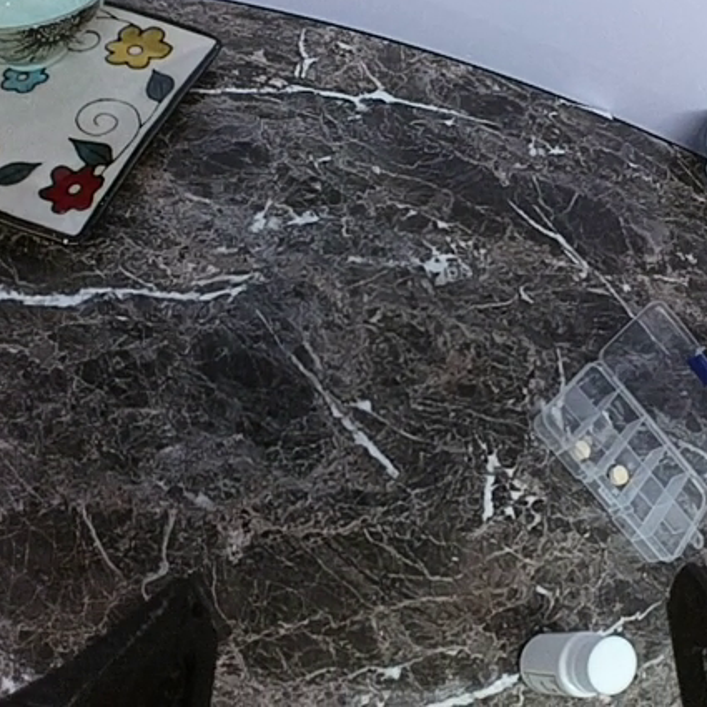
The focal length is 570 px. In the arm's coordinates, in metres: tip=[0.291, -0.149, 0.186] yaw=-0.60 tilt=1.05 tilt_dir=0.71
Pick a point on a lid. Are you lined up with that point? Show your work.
Lid: at (614, 661)
Going straight down, the gripper lands at: (289, 623)
Offset right in the image ≈ 0.134 m
Offset up in the image ≈ -0.021 m
Image right, in the arm's axes = (cos(yaw), sin(yaw)) = (cos(-0.60), sin(-0.60)) = (0.825, -0.565)
Image up, in the arm's axes = (-sin(yaw), cos(yaw)) = (0.565, 0.825)
Move = offset right × image right + offset up × image up = 0.134 × (0.825, -0.565) + (-0.021) × (0.565, 0.825) = (0.099, -0.093) m
Goal = tip + move = (0.291, -0.149) + (0.099, -0.093) = (0.390, -0.242) m
Length of the move = √(0.099² + (-0.093)²) = 0.136 m
Lined up (within 0.02 m)? 0.136 ≥ 0.02, so no
